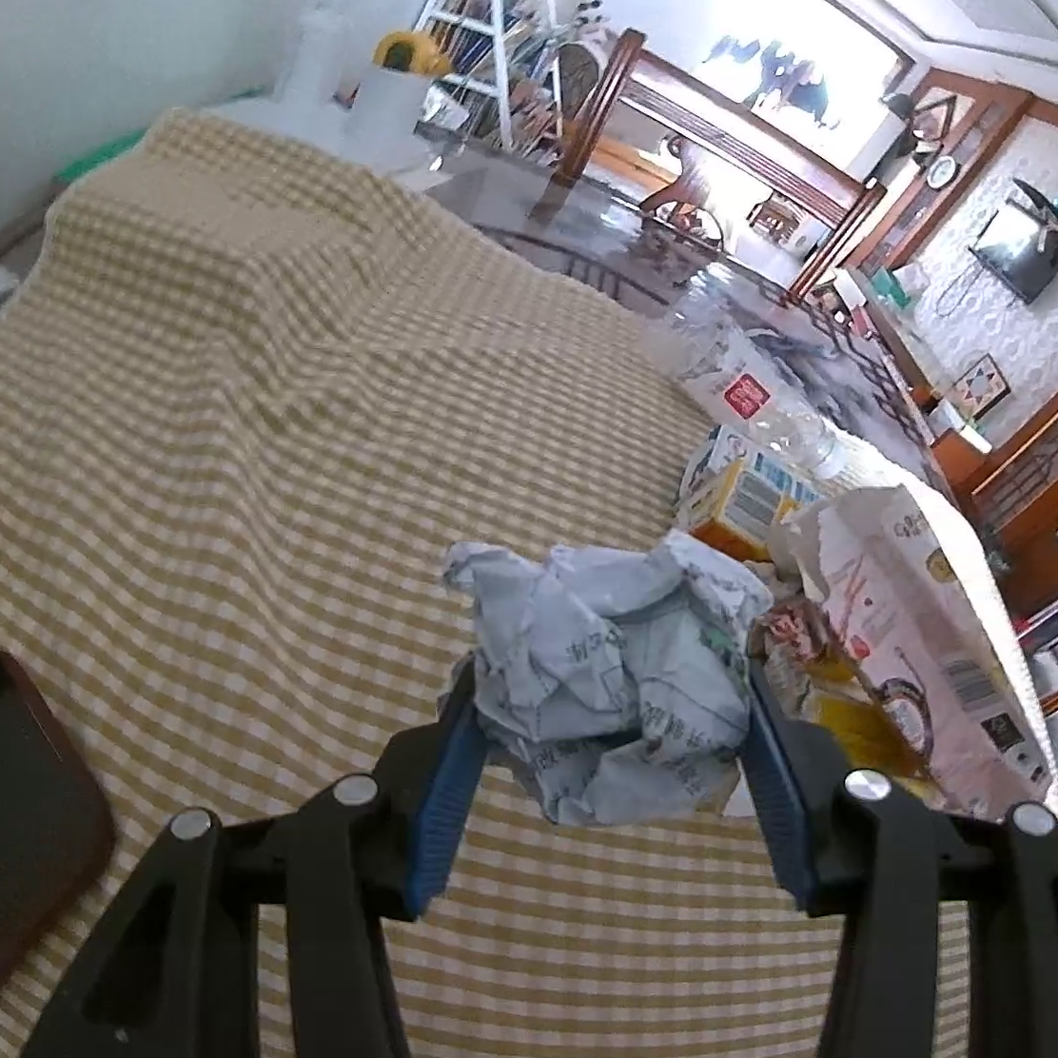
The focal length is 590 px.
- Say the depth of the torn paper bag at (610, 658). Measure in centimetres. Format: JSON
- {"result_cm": 10.0}
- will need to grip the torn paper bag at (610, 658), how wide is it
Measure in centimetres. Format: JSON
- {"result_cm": 4.9}
